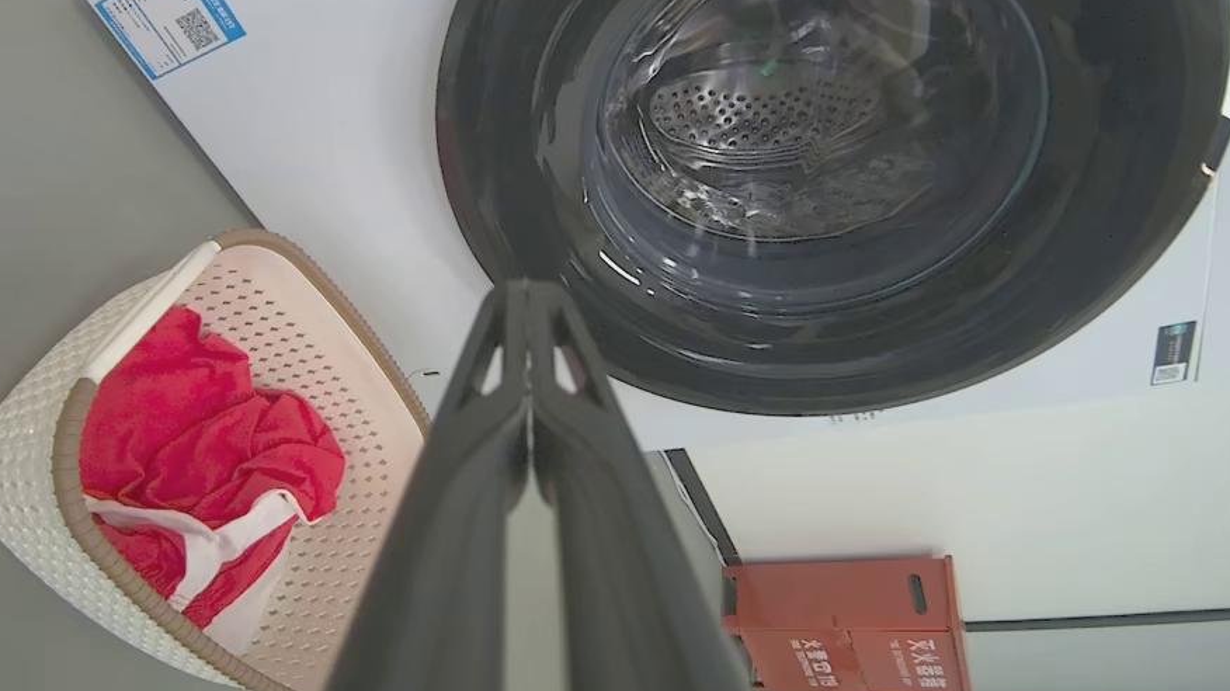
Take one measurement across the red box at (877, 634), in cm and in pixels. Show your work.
Physical size ≈ 50.4 cm
Edge pixels: (742, 640), (963, 631)
Apparent size = √((963 - 742)² + (640 - 631)²) = 221 px
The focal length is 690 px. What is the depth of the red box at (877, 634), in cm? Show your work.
Depth = focal length × physical size / apparent size = 690 × 50.4 / 221 = 157.4 cm
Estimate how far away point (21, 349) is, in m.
0.469
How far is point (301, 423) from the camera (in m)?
0.566
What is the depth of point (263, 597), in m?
0.532
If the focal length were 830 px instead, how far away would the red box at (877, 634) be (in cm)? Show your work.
Depth = focal length × physical size / apparent size = 830 × 50.4 / 221 = 189.3 cm
